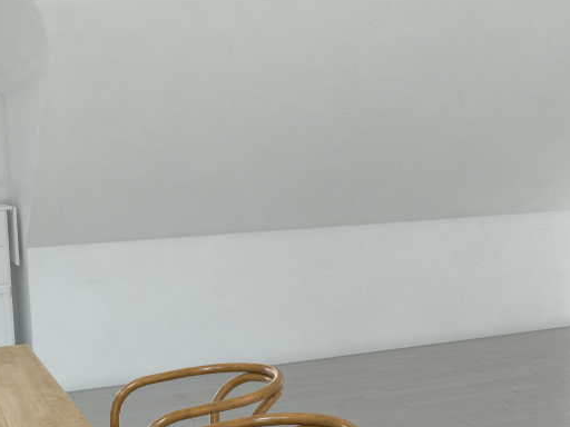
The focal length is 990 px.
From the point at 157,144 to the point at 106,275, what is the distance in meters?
1.14

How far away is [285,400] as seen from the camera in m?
5.67

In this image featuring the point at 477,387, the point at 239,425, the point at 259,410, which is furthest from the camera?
the point at 477,387

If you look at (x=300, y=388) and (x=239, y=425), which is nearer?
(x=239, y=425)

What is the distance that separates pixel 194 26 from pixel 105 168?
3.83 ft

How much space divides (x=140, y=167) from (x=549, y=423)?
2643 mm

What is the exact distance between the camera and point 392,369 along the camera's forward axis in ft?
20.8

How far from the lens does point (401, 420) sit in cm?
510

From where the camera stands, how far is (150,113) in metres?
5.30

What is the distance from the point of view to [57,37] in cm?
467

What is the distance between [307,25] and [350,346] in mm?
2681

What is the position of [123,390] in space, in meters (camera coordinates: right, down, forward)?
(-0.52, 0.57, 3.22)

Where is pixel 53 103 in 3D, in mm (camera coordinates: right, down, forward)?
(-1150, -547, 5049)

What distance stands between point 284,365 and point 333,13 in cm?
264

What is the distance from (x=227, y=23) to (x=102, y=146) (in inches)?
41.9

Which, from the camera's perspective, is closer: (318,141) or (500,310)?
(318,141)

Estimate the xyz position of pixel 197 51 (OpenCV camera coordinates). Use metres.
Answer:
(-0.43, -0.81, 4.98)

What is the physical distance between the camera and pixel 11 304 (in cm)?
627

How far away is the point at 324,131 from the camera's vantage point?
19.1 feet

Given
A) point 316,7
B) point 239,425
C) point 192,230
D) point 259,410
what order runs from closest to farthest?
1. point 239,425
2. point 259,410
3. point 316,7
4. point 192,230

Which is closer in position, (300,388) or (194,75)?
(194,75)

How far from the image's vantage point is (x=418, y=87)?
568 centimetres

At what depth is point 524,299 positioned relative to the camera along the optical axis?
24.3ft
